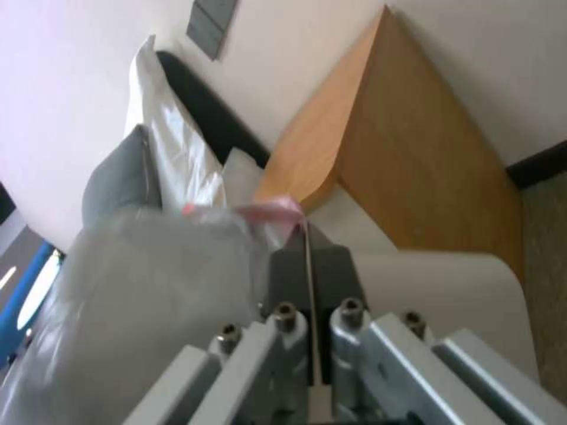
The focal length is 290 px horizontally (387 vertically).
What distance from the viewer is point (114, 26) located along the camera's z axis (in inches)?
32.95

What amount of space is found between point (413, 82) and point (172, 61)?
2.131 feet

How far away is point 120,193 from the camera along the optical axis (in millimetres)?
758

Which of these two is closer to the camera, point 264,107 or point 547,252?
point 547,252

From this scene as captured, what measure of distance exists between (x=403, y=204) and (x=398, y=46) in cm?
24.1

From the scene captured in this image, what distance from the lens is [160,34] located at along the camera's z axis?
0.788 meters

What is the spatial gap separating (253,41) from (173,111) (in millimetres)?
275

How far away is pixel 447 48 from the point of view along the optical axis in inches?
20.96

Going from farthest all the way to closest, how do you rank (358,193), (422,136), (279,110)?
(279,110), (422,136), (358,193)

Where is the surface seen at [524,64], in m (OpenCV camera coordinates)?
(0.424, -0.200, 0.498)

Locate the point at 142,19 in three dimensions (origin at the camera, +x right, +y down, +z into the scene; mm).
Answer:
(-389, -405, 781)

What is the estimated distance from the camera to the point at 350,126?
0.398m

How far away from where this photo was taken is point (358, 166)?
1.276ft

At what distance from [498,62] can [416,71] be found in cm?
14.1

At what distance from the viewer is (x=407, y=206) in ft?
1.419

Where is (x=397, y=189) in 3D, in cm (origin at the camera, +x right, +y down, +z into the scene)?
(17.0, -3.0, 42.8)

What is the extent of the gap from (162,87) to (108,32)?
0.247 metres

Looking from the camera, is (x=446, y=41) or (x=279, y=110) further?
(x=279, y=110)

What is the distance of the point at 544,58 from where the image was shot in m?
0.481

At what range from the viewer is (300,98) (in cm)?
74.0

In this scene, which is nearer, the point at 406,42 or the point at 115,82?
the point at 406,42

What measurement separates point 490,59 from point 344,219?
1.231 ft

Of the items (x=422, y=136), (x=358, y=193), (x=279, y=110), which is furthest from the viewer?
(x=279, y=110)
